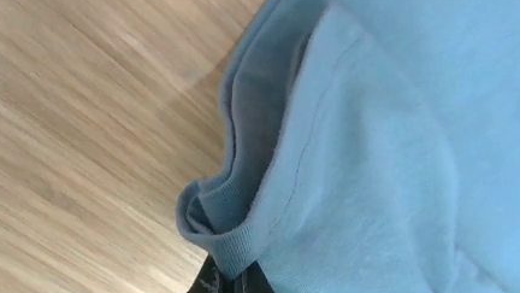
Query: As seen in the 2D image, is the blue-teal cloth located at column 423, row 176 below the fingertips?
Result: no
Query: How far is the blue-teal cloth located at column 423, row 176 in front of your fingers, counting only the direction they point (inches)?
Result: 2.8 inches
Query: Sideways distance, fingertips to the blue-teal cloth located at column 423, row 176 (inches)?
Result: right: 3.5 inches
